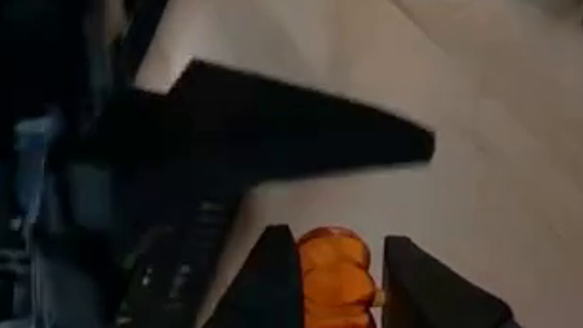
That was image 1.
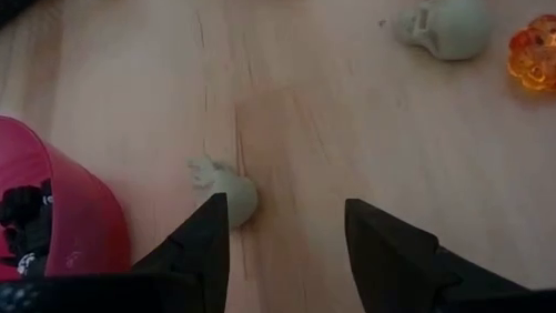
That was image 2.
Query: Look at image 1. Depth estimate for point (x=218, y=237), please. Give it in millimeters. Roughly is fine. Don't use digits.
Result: Three hundred seven millimetres
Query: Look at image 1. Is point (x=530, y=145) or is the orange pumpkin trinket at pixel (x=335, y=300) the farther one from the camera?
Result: Point (x=530, y=145)
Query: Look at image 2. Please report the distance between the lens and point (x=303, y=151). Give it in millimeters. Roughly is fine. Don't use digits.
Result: One hundred thirty-eight millimetres
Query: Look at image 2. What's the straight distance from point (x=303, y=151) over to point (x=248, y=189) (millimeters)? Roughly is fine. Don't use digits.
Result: Twenty-six millimetres
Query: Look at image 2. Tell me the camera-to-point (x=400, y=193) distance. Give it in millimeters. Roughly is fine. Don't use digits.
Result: One hundred nineteen millimetres
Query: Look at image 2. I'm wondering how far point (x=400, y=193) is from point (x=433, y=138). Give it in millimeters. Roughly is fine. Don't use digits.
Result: Twenty-two millimetres
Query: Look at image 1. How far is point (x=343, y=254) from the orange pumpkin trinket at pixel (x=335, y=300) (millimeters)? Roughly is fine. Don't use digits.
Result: Eight millimetres
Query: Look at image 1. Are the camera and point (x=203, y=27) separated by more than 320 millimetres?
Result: Yes
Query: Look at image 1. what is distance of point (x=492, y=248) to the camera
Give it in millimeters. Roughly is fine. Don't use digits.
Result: One hundred eighty millimetres
